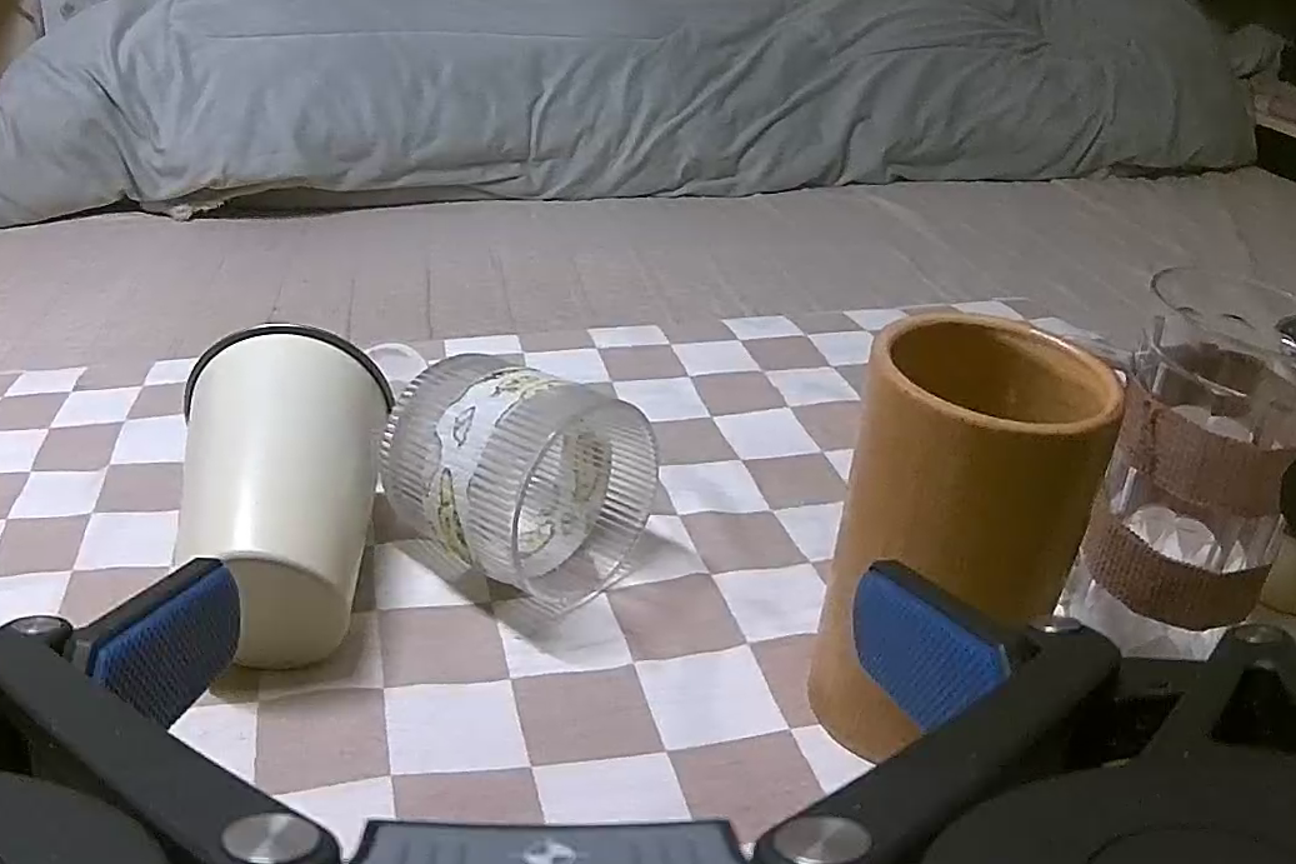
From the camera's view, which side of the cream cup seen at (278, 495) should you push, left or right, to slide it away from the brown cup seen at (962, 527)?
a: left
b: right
b
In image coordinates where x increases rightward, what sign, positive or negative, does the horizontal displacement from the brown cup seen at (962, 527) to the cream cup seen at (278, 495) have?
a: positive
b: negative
b
